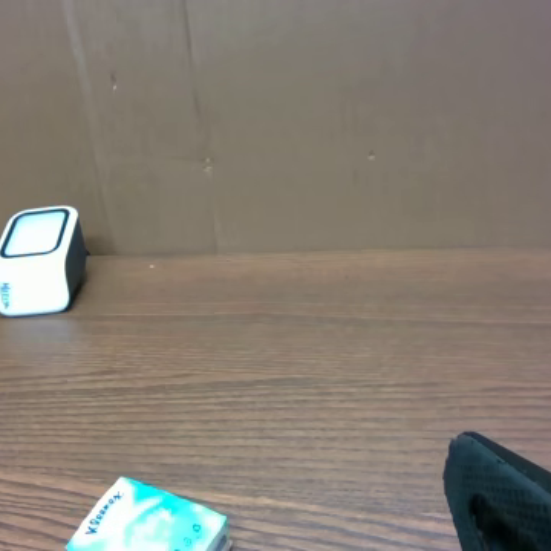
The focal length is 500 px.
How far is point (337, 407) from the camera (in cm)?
36.6
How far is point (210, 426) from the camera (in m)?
0.364
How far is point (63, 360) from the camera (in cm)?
46.8
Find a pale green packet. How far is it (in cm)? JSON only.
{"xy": [141, 519], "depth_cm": 26.5}
